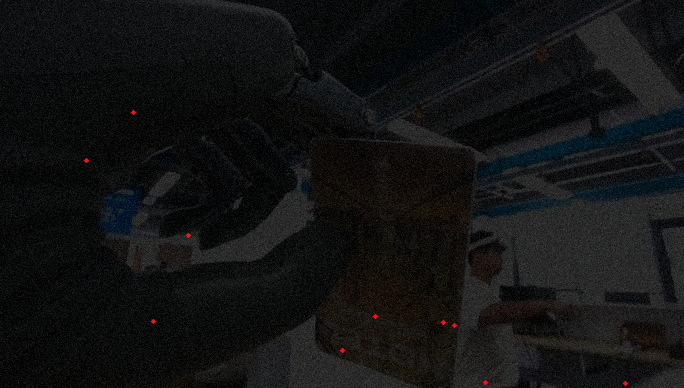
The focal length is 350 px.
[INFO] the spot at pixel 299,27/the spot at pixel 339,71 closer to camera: the spot at pixel 299,27
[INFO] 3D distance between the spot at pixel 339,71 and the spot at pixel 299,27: 0.55 metres
